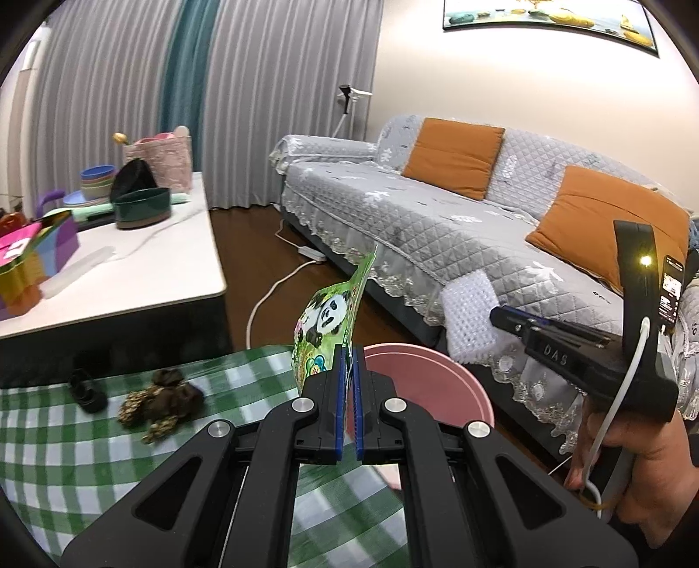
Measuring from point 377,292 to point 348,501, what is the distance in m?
0.773

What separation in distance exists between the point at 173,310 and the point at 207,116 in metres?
1.945

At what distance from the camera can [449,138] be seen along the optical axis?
1.171 m

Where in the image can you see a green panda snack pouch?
(333, 321)

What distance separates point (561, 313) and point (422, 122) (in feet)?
4.457

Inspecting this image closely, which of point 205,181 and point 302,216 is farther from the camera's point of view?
point 205,181

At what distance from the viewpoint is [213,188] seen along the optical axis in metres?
1.813

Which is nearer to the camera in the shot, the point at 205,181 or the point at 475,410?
the point at 475,410

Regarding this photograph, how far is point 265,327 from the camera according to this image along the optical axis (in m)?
0.840

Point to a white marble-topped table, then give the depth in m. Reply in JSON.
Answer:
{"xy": [144, 271], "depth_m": 0.283}

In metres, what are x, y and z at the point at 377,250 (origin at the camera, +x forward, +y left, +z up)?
(0.875, -0.092, 0.113)

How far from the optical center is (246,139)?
173.4cm

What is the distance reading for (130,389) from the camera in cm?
22.9

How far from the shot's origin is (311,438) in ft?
0.225

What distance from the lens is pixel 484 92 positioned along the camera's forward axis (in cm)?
109.1

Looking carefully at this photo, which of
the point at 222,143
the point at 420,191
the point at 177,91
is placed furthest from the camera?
the point at 222,143

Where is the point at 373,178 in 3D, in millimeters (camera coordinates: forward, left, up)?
(1184, -112, 495)

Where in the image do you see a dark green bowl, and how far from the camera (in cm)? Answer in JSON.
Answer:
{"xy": [142, 207], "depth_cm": 39.9}

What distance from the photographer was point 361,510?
177 millimetres

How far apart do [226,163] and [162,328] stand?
6.380 feet
